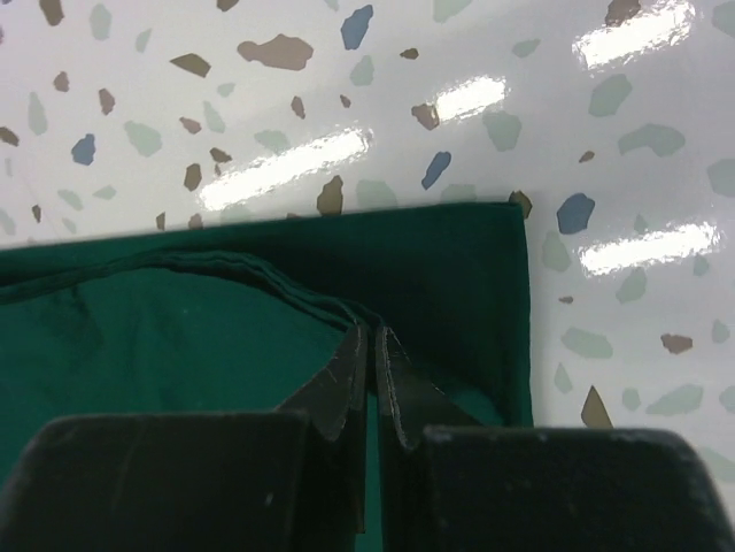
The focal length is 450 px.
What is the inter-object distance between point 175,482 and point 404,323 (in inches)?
6.61

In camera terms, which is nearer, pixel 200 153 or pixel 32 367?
pixel 200 153

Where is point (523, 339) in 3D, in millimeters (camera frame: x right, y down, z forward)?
(60, 23, 187)

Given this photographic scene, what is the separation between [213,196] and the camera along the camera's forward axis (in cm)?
20.5

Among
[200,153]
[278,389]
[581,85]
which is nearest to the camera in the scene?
[581,85]

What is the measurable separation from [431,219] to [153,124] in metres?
0.13

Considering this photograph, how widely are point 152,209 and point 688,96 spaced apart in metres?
0.22

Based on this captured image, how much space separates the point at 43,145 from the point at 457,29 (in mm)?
205

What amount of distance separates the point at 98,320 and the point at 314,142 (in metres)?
0.16

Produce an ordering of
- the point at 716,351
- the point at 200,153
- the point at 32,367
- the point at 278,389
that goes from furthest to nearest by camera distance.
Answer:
the point at 32,367 → the point at 278,389 → the point at 200,153 → the point at 716,351

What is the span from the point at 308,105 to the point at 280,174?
0.102ft

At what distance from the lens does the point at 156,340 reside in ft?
0.77

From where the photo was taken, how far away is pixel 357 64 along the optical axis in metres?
0.17

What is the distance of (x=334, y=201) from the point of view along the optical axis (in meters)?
0.19

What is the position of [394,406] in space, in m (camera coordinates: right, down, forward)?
(0.003, 0.022, 0.082)

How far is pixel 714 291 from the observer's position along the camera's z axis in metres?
0.16

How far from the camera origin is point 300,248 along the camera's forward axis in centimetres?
20.0

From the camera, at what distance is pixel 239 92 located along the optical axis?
18.2 centimetres

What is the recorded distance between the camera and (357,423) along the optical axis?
0.08 meters

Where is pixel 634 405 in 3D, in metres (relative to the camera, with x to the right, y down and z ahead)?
(0.109, 0.052, 0.189)

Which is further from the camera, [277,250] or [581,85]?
[277,250]

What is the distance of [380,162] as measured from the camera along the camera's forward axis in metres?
0.18

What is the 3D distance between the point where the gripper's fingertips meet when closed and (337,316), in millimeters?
50

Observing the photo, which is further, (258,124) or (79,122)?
(79,122)

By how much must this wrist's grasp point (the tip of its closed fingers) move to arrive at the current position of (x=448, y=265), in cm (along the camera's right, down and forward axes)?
(3.0, -2.5, 3.4)

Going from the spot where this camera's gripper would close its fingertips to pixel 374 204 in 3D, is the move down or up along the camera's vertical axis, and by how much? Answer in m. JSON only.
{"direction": "up", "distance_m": 0.050}

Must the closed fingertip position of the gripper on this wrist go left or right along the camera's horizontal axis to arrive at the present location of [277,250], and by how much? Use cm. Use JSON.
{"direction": "left", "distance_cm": 4.3}
